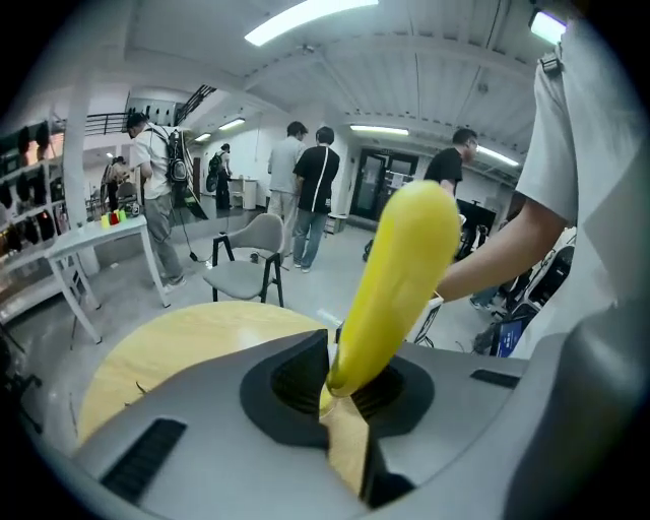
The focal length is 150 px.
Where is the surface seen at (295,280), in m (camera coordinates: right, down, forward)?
(-0.388, 0.298, 1.811)

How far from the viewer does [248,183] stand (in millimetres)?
3285

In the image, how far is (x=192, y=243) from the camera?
203.8cm

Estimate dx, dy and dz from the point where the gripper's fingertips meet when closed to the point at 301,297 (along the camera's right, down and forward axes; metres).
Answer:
(-0.285, 0.382, 1.474)

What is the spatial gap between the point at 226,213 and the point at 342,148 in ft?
10.53

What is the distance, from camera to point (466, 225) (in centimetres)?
353.7

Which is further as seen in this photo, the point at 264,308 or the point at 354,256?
the point at 354,256

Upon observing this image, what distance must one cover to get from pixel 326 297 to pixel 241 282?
3.272ft

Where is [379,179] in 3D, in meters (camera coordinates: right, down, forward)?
(1.679, -2.485, 4.506)

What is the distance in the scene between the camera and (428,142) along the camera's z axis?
2.83 metres

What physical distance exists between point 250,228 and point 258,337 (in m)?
0.98

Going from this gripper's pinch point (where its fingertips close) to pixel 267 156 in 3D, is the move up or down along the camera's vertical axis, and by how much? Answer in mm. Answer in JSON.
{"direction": "up", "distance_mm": 2455}

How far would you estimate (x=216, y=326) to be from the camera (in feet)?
0.94

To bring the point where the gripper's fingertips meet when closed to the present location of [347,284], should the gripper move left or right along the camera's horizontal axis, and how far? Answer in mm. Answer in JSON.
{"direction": "right", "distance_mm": 259}

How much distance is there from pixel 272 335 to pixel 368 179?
209.92 inches

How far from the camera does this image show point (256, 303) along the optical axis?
380 mm

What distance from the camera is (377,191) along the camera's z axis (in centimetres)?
467.7

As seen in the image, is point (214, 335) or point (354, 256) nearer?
point (214, 335)

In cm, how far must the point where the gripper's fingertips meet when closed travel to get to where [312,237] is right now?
179.3

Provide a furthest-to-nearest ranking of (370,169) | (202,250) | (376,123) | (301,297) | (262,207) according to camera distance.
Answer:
1. (370,169)
2. (262,207)
3. (376,123)
4. (202,250)
5. (301,297)

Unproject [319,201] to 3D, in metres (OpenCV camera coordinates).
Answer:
(-0.088, -0.616, 1.670)

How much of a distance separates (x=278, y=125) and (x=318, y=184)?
8.996 feet

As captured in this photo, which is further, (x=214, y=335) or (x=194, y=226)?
(x=194, y=226)

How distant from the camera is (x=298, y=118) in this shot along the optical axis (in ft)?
8.49

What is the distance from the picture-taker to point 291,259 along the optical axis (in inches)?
88.51

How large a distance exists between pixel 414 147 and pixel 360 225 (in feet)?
9.52

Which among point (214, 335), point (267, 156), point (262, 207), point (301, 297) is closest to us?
point (214, 335)
